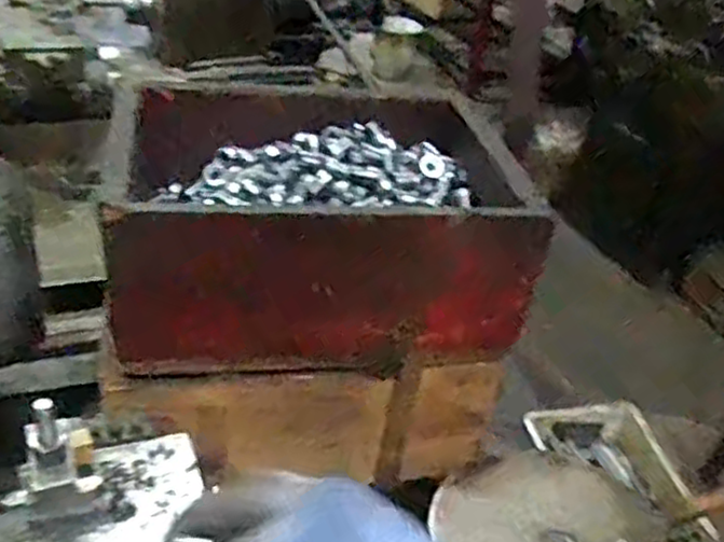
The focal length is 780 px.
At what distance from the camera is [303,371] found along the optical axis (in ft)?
2.179

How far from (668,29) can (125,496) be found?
256.3cm

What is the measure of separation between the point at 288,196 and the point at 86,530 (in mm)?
340

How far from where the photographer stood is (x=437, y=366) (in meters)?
0.696

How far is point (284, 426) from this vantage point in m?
0.694

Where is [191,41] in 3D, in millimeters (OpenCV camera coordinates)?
(-284, -383, 1296)

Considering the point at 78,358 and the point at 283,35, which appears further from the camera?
the point at 283,35

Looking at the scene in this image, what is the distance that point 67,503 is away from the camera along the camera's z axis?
489mm

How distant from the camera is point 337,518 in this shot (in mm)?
319

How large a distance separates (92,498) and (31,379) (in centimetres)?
37.5

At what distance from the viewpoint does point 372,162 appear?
2.411ft

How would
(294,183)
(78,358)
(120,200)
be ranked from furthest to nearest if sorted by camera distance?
1. (78,358)
2. (294,183)
3. (120,200)

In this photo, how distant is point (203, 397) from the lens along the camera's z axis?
65.3cm

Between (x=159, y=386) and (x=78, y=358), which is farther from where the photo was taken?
(x=78, y=358)

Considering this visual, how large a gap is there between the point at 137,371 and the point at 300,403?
14.2 centimetres

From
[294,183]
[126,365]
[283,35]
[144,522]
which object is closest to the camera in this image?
[144,522]

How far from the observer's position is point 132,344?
0.633m

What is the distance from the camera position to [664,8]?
2632mm

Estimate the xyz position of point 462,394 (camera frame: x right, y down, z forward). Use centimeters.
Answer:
(9.3, 11.5, 73.0)

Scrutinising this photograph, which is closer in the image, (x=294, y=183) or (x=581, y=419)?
(x=294, y=183)

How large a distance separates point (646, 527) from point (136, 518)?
0.381 metres

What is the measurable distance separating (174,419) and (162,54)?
0.876 m

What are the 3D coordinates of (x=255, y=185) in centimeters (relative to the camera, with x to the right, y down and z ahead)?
(-10.0, -8.0, 72.9)
